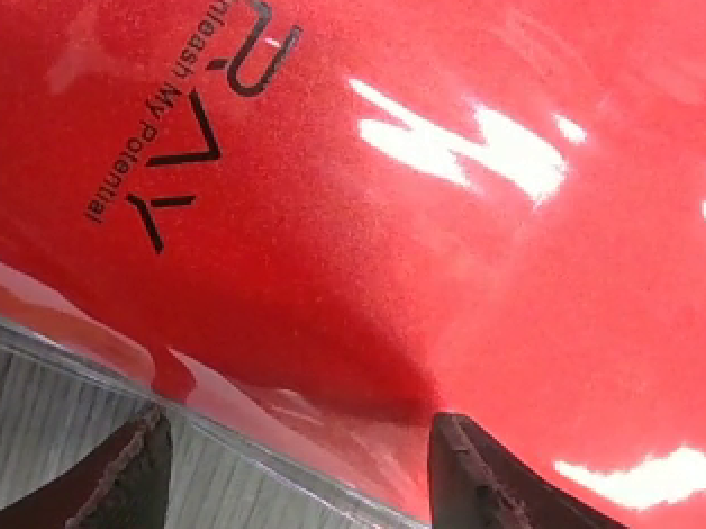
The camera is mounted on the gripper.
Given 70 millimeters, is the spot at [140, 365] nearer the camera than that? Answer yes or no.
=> no
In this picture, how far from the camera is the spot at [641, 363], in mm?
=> 168 millimeters or so.
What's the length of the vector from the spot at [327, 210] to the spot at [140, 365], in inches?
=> Approximately 1.6 inches.
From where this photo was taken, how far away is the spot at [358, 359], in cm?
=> 15.2 centimeters or so.
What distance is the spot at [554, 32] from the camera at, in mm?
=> 143 millimeters.
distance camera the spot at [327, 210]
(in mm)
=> Roughly 142 millimeters.
